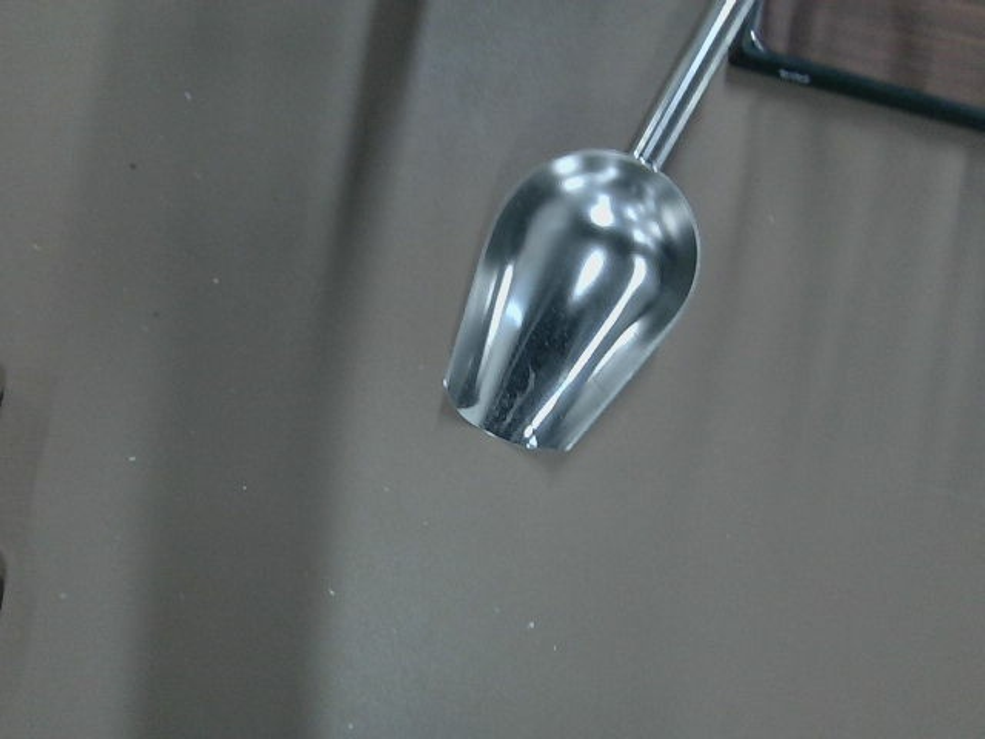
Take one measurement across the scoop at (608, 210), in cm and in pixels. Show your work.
Physical size ≈ 8.6 cm
Edge pixels: (528, 177), (698, 249)
Size in the image = √((698 − 528)² + (249 − 177)²) = 185 px
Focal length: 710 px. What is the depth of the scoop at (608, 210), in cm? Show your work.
Depth = focal length × physical size / size in the image = 710 × 8.6 / 185 = 33.0 cm
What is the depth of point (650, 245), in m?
0.333
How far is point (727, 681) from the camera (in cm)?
37.4
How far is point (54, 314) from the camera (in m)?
0.342
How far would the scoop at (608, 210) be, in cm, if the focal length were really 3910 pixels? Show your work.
Depth = focal length × physical size / size in the image = 3910 × 8.6 / 185 = 181.8 cm
